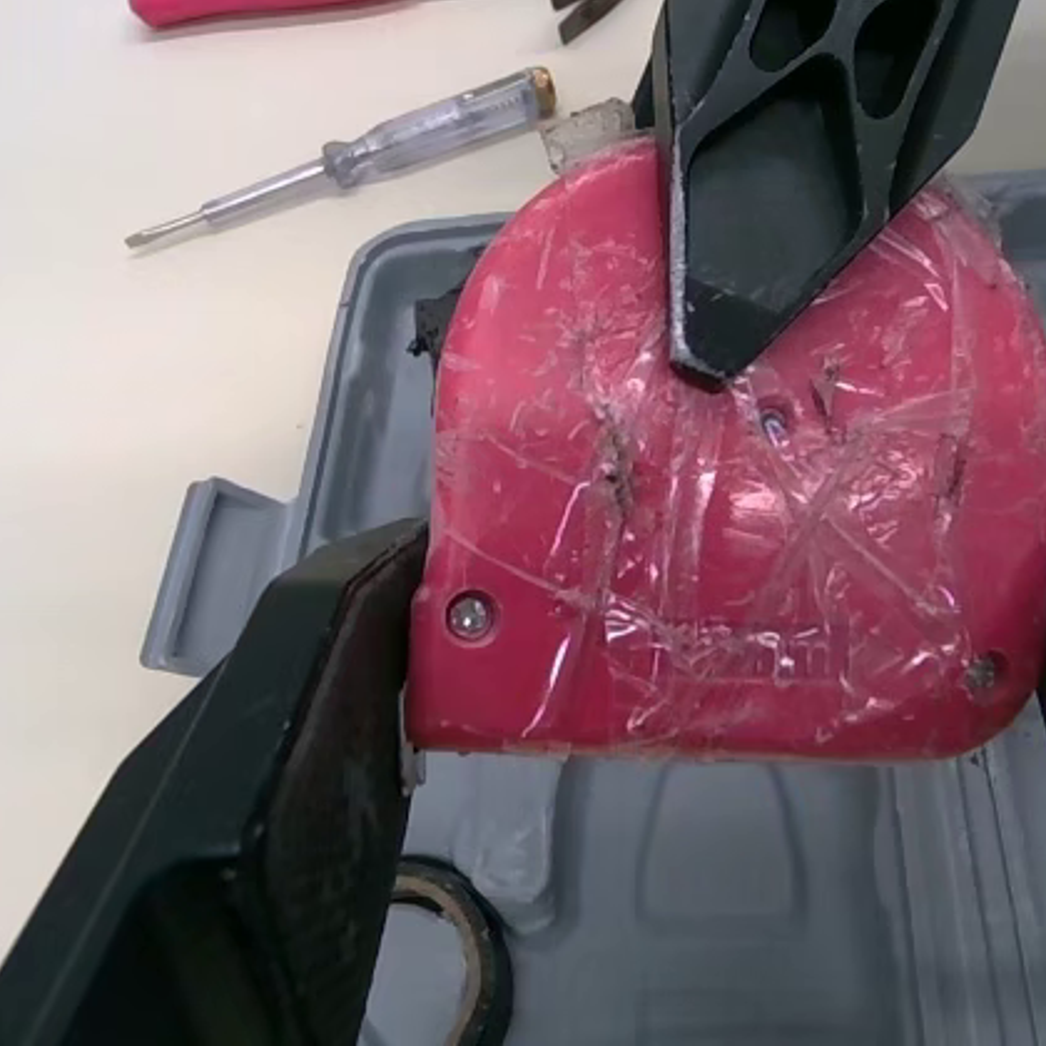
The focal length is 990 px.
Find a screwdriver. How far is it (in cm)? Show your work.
Pixel: (511, 105)
Endpoints: (127, 244), (553, 88)
Size in the image = sqrt((553 - 127)^2 + (244 - 88)^2) = 454 px
Real size ≈ 13.7 cm
Depth = focal length * real size / size in the image = 990 * 13.7 / 454 = 29.9 cm
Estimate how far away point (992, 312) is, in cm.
9.0
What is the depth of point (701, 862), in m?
0.174
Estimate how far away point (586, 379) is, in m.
0.086
